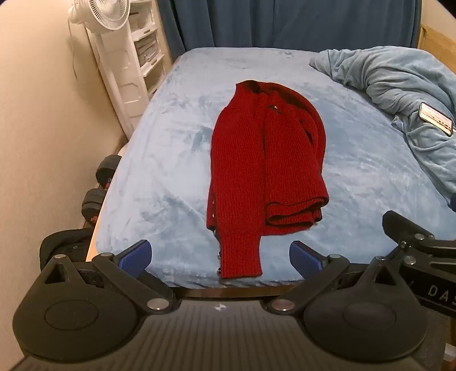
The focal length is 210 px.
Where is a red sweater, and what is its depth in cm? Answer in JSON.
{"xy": [268, 144], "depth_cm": 51.0}
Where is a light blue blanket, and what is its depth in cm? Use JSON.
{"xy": [384, 71], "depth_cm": 58.2}
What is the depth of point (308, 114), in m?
0.597
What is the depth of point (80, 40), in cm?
69.8
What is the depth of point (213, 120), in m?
0.656
